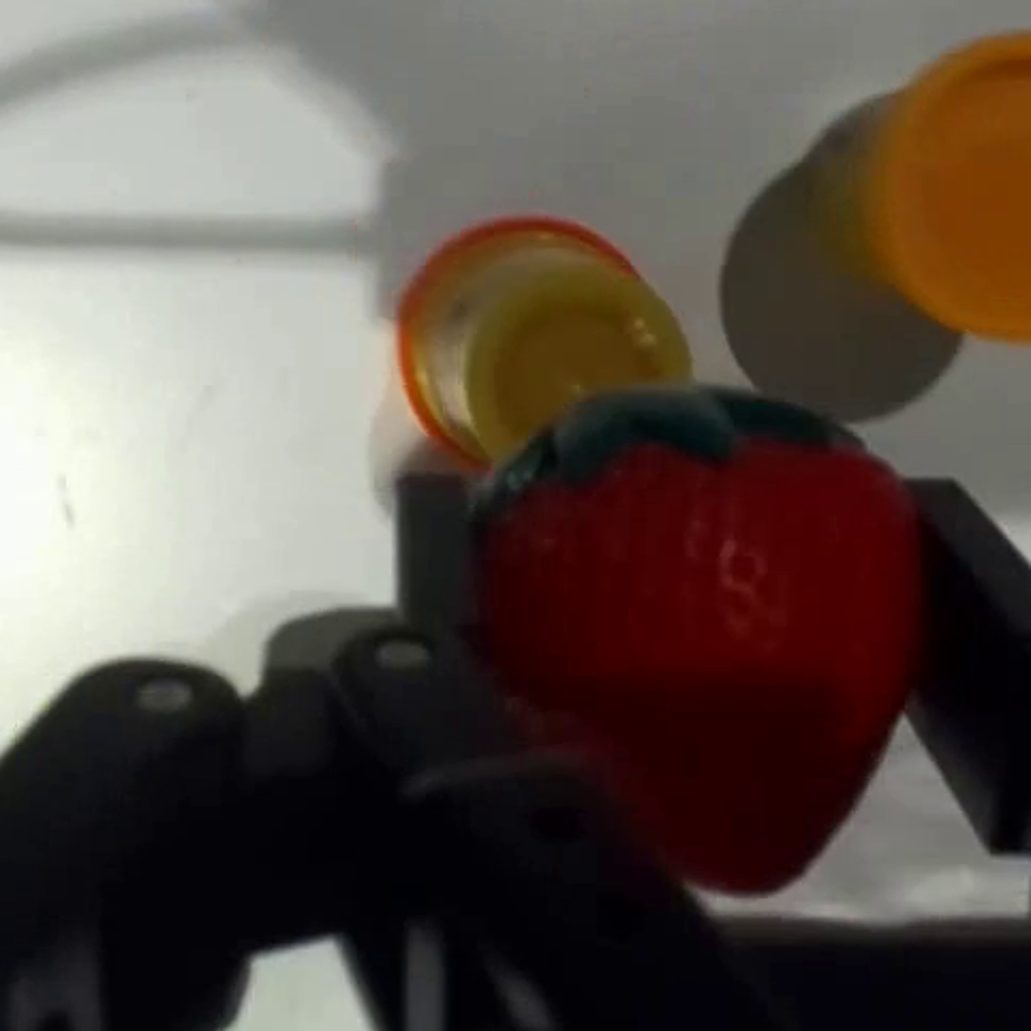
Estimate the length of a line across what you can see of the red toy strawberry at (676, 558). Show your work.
Actual span ≈ 4.3 cm
Opposite edges: (552, 427), (874, 767)
Span in the image = √((874 − 552)² + (767 − 427)²) = 468 px
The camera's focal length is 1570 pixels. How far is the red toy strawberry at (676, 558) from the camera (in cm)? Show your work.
Depth = focal length × actual span / span in the image = 1570 × 4.3 / 468 = 14.4 cm
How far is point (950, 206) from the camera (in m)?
0.259
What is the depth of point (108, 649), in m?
0.308
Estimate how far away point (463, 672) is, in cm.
12.3
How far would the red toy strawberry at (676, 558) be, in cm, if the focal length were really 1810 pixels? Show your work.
Depth = focal length × actual span / span in the image = 1810 × 4.3 / 468 = 16.6 cm
